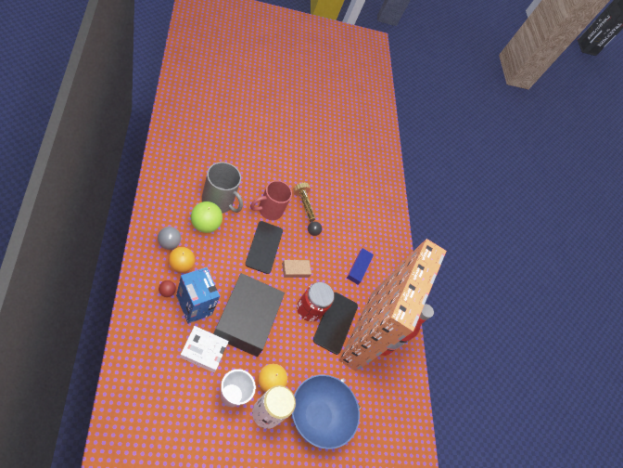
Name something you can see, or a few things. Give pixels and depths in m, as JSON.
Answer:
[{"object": "bowl", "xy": [325, 411], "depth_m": 1.195}, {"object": "box", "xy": [204, 349], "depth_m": 1.154}, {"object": "phone", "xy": [264, 247], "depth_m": 1.351}, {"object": "bolt", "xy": [302, 192], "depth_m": 1.445}]

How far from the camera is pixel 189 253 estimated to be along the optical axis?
1.23m

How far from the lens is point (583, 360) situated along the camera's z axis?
2396 mm

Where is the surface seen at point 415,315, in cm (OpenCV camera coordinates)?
(20.5, 16.0, 104.6)

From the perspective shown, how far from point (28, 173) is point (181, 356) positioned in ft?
4.28

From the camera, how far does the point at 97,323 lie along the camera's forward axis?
1.81 m

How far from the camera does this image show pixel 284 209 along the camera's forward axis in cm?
138.1

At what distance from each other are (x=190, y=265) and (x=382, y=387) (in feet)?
1.79

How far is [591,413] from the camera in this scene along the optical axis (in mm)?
2273

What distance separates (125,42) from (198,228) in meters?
0.89

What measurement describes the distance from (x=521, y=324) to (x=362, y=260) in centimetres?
130.4

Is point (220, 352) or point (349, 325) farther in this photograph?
point (349, 325)

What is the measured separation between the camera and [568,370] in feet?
7.70

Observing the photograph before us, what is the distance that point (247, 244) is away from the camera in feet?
4.42

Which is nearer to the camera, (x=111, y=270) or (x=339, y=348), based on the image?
(x=339, y=348)

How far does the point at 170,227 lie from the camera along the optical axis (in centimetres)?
124.9

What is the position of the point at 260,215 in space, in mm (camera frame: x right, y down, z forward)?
(-136, -49, 1404)

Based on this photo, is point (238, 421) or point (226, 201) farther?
point (226, 201)
